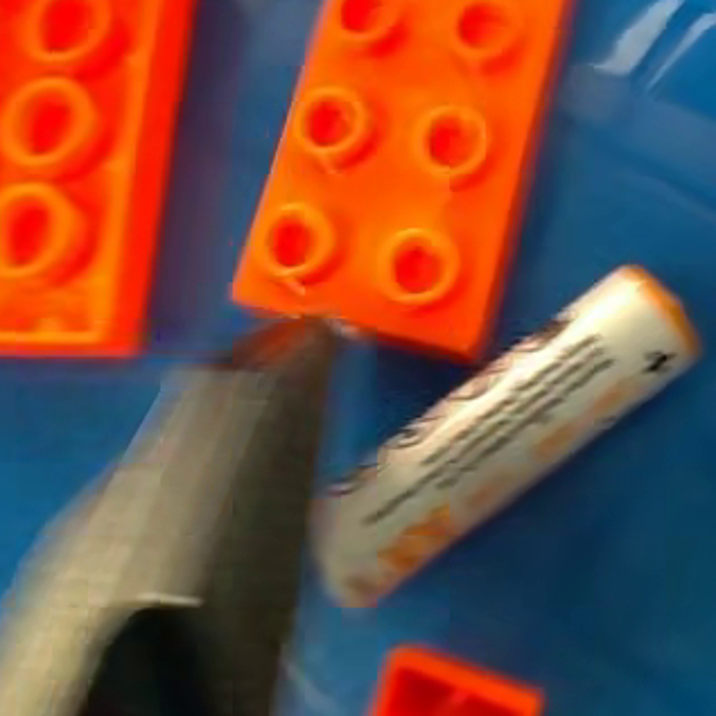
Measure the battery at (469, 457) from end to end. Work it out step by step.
Physical size ≈ 5.1 cm
Edges: (320, 571), (678, 299)
Size in pixels = √((678 - 320)² + (571 - 299)²) = 450 px
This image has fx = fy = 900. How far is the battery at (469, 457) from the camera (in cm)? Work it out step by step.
Depth = focal length × physical size / size in pixels = 900 × 5.1 / 450 = 10.2 cm
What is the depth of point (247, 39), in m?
0.127
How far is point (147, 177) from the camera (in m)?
0.115
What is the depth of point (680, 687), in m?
0.100
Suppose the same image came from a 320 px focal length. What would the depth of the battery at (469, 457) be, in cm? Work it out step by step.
Depth = focal length × physical size / size in pixels = 320 × 5.1 / 450 = 3.6 cm
